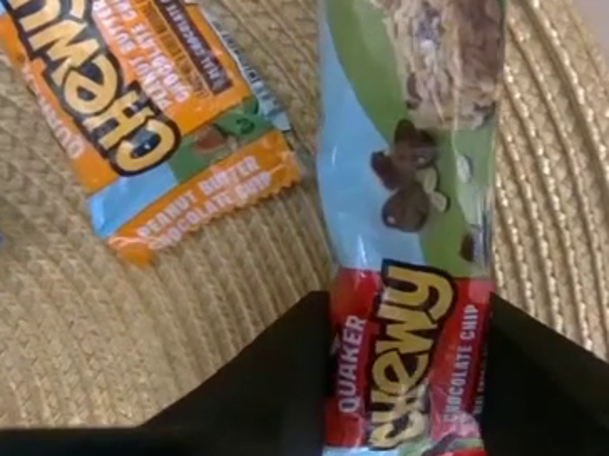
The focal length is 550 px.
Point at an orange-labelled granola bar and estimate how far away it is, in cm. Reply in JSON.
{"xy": [134, 84], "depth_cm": 9.3}
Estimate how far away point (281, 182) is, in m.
0.102
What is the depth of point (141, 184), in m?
0.097
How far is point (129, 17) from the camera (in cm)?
9.2
